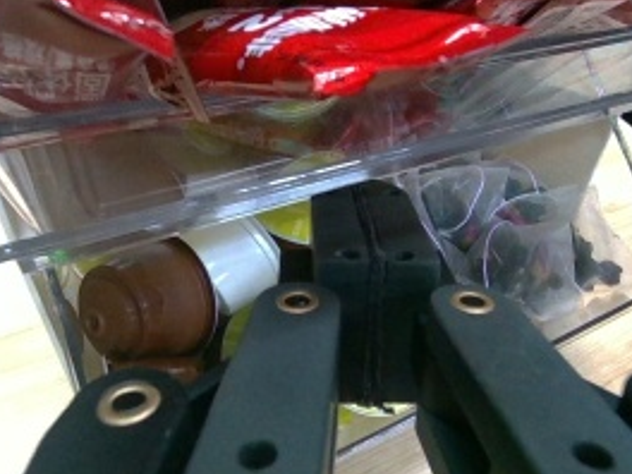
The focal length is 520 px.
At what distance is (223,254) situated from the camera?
19.8 cm

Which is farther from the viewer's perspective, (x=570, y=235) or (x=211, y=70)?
(x=570, y=235)

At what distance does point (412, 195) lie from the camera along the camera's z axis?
244 mm

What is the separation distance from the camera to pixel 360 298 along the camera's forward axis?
0.088 metres

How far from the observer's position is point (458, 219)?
249mm

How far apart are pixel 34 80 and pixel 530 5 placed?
0.061 meters

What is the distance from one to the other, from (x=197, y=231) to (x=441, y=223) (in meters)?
0.115

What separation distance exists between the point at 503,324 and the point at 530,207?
0.210 meters

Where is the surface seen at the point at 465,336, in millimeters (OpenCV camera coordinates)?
(20, 13, 69)

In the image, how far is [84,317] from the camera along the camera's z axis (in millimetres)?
178

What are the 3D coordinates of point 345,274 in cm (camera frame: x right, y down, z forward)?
(0.5, 0.6, 8.7)

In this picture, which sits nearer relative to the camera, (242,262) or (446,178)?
(242,262)

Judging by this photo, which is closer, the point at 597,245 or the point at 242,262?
the point at 242,262

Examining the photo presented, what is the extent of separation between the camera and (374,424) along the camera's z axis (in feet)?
0.586

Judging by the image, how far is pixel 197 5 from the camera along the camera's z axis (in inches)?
3.10

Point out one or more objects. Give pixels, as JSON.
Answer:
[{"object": "organizer", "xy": [317, 168]}]

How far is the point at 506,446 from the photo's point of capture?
0.176 ft
